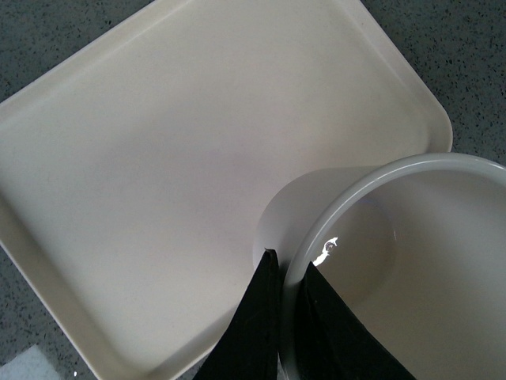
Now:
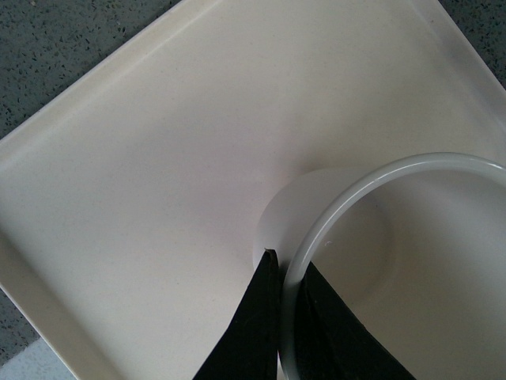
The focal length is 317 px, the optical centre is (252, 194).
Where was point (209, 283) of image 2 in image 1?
[171, 232]
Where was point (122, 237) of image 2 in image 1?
[98, 190]
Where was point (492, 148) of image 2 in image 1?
[414, 127]
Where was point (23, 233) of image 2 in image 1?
[13, 185]
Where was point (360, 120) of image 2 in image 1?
[303, 100]
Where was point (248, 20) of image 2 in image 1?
[213, 18]
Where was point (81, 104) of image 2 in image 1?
[70, 80]
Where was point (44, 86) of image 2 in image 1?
[40, 65]
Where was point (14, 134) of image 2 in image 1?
[12, 103]
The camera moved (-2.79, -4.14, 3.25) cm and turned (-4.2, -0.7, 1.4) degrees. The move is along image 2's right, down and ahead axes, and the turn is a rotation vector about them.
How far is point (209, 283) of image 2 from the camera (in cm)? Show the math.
Same point in image 1: (171, 232)
Lens distortion: small
With the camera's turn undone = (171, 232) rotated by (4.2, 0.7, -1.4) degrees = (176, 210)
Parallax in y = 210 - 283 = -73 px
Pixels from centre = 210 - 194 = 16 px
Depth = (focal length * move down - pixels from centre * move ahead) / parallax = (317 * (-4.14) - 16 * 3.25) / (-73) = (-1312.38 - 52) / (-73) = -1364.38 / (-73) = 18.7 cm
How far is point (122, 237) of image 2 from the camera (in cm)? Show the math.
Same point in image 1: (98, 190)
Lens distortion: small
With the camera's turn undone = (98, 190) rotated by (4.2, 0.7, -1.4) degrees = (102, 171)
Parallax in y = 171 - 237 = -66 px
Pixels from centre = 171 - 194 = -23 px
Depth = (focal length * move down - pixels from centre * move ahead) / parallax = (317 * (-4.14) - (-23) * 3.25) / (-66) = (-1312.38 - (-74.75)) / (-66) = -1237.63 / (-66) = 18.8 cm
